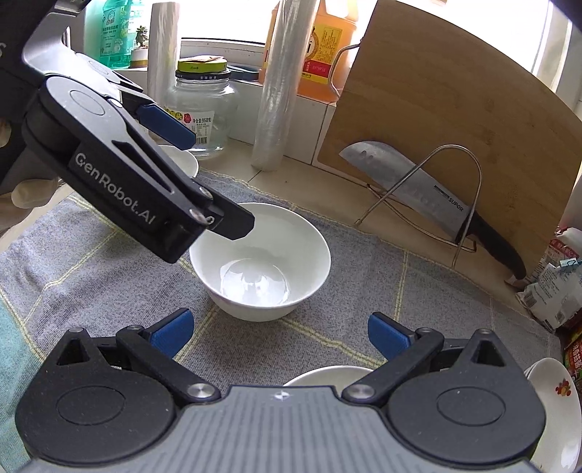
Prompt: Need the closer of the surface at x=128, y=46 and the surface at x=315, y=311 to the camera.
Response: surface at x=315, y=311

Prompt: depth check: the surface at x=196, y=332 vs the surface at x=222, y=155, which is farther
Response: surface at x=222, y=155

Prompt: In three-dimensional space, how far apart are the surface at x=196, y=332 and the surface at x=212, y=338 in cm? Digits only.
Response: 1.3

Prompt: Can you tell how far the surface at x=219, y=375 is from the camera in cm? Digits only.
Response: 18.2

Prompt: Depth reading at the surface at x=52, y=310 in cm? Digits only.
Response: 17.3

Prompt: What's the camera depth reading for the surface at x=212, y=338 in cm? Digits only.
Response: 20.2

Prompt: Straight-line distance, the surface at x=315, y=311 to the surface at x=219, y=375 in cm? Digits only.
Response: 10.1

